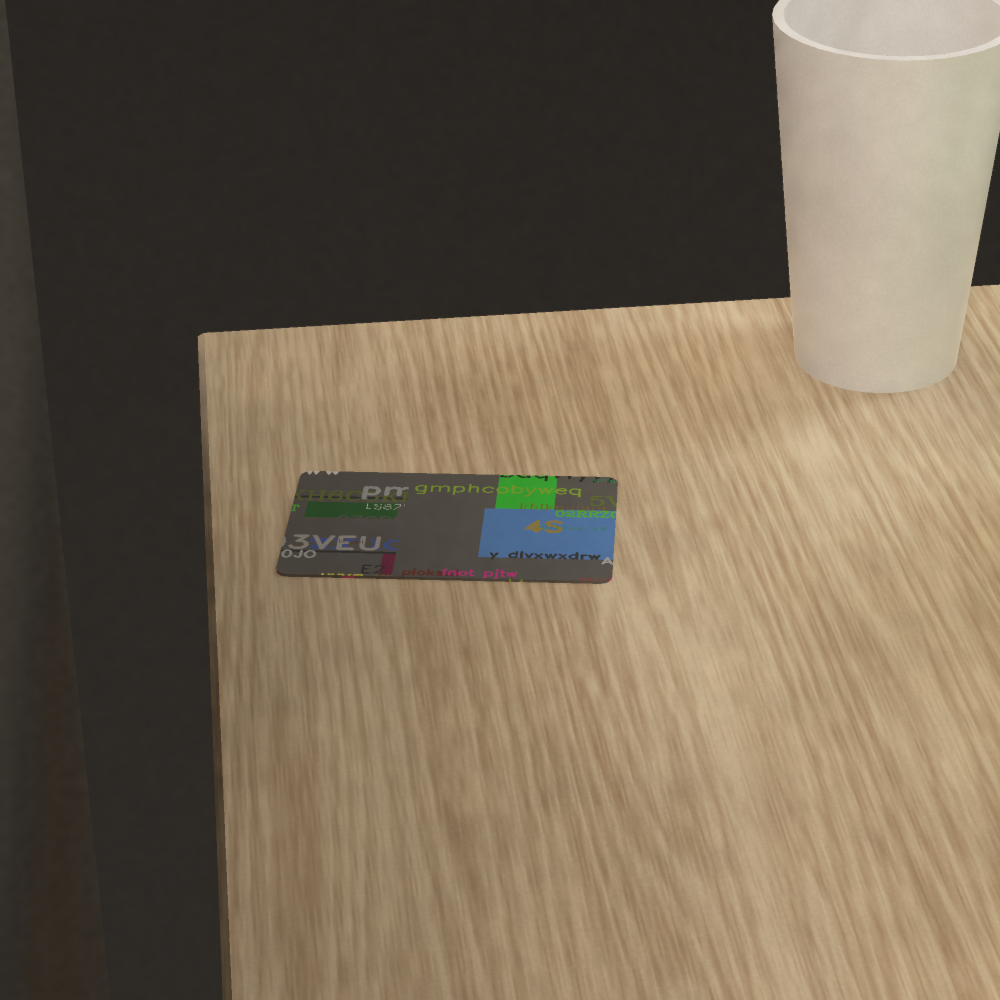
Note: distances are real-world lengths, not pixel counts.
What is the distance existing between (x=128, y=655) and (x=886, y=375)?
131.9 cm

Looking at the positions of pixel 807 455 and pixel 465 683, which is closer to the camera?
pixel 465 683

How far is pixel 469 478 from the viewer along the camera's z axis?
75.6cm

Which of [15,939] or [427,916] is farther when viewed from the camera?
[15,939]

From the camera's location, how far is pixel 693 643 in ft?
2.246

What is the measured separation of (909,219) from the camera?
76.5cm

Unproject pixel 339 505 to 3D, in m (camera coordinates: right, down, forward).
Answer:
(-0.043, 0.001, 0.744)

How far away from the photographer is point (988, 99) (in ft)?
2.477

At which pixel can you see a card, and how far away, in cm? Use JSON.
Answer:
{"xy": [451, 527], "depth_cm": 73.3}

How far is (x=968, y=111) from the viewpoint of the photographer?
75.2 centimetres

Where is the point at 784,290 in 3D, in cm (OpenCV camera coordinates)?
(26.1, -19.2, 256.9)

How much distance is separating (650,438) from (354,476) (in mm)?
84

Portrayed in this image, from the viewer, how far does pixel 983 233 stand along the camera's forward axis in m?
2.672

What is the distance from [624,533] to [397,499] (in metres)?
0.062

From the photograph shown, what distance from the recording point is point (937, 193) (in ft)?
2.501

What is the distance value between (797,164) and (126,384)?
66.89 inches

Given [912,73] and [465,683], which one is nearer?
[465,683]

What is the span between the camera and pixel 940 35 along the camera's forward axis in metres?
0.794
